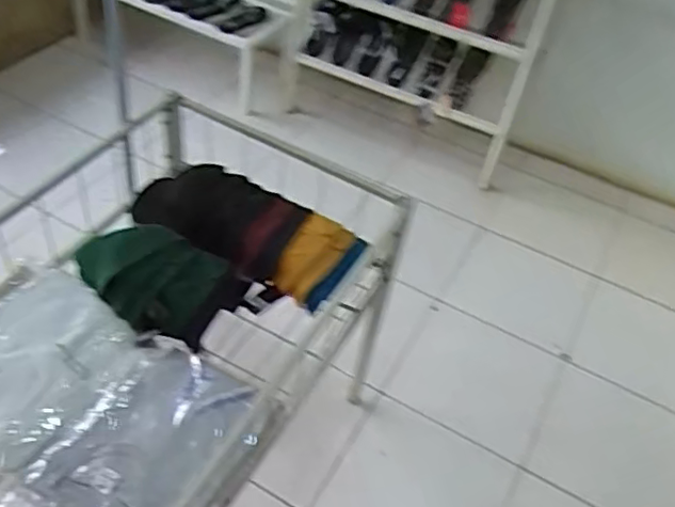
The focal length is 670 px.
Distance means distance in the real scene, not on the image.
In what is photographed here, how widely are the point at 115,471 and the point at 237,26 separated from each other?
1.83 metres

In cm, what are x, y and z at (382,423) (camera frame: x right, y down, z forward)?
(11.7, 44.3, 174.6)

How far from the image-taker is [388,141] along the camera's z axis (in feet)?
8.49

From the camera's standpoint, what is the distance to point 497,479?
5.470 ft

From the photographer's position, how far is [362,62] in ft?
8.08

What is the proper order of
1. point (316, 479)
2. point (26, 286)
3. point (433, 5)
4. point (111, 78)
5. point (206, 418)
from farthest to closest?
point (111, 78)
point (433, 5)
point (316, 479)
point (26, 286)
point (206, 418)

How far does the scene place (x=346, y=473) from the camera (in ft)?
5.59

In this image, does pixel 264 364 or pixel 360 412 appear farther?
pixel 360 412

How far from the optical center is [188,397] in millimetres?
1128

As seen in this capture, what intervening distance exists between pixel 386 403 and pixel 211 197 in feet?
2.40

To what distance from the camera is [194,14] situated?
2.44 metres

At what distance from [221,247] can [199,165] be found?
0.21 m

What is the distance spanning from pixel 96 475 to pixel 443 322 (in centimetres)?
127.0

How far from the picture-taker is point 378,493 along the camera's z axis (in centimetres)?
167.3

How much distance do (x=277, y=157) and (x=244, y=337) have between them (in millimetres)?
372

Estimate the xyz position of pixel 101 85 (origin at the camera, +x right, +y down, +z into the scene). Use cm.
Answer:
(-88.0, -62.5, 246.8)

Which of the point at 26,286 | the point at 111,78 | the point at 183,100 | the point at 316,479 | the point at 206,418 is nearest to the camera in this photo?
the point at 206,418

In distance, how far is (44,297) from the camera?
122.0 cm

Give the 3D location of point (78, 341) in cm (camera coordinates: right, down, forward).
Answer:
(-46.0, 15.5, 117.0)

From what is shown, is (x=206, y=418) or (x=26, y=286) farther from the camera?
(x=26, y=286)

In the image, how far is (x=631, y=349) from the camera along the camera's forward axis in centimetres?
226.5

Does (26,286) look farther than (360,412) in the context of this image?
No

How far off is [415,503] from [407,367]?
0.41 m
